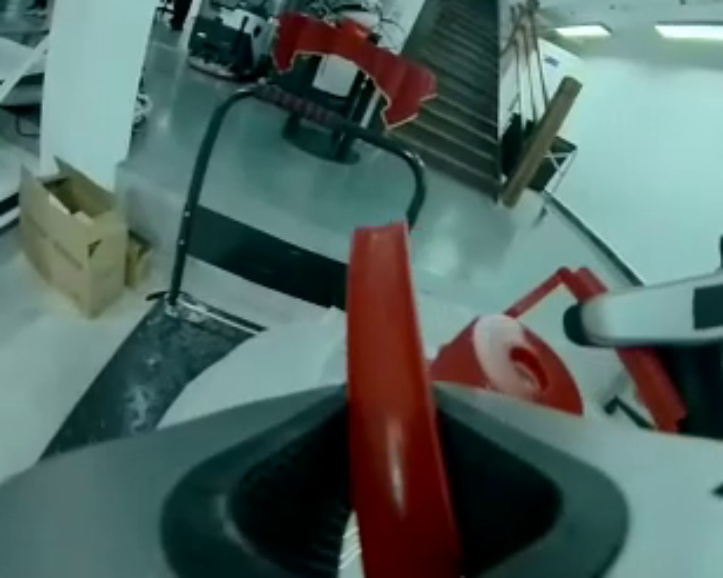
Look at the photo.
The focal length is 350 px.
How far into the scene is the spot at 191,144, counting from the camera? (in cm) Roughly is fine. 158
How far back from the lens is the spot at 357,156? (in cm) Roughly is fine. 240
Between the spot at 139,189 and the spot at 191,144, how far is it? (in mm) 543
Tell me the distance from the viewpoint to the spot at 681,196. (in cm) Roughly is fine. 231
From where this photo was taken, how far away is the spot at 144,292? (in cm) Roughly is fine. 115
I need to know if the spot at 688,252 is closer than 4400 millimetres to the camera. yes
